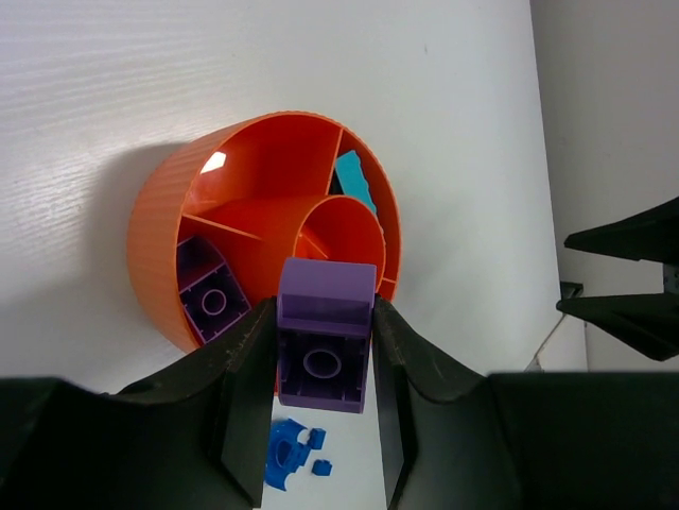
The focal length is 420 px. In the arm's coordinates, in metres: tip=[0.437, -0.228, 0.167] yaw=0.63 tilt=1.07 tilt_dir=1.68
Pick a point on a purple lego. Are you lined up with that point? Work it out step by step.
Purple lego: pixel (324, 367)
Spot straight below the gripper: (324, 307)
Offset right in the image ~ -0.003 m
Offset up in the image ~ -0.020 m
Image right, in the arm's axes = (cos(yaw), sin(yaw)) = (cos(0.63), sin(0.63)) = (0.808, 0.589)
Image up, in the arm's axes = (-sin(yaw), cos(yaw)) = (-0.589, 0.808)
Move = offset right * image right + offset up * image up = -0.003 * (0.808, 0.589) + (-0.020) * (-0.589, 0.808) = (0.009, -0.018) m
New position = tip + move = (0.437, -0.228) + (0.009, -0.018) = (0.446, -0.246) m
Distance to move = sqrt(0.009**2 + (-0.018)**2) = 0.02012 m
Lined up (within 0.02 m)? 0.02012 >= 0.02, so no
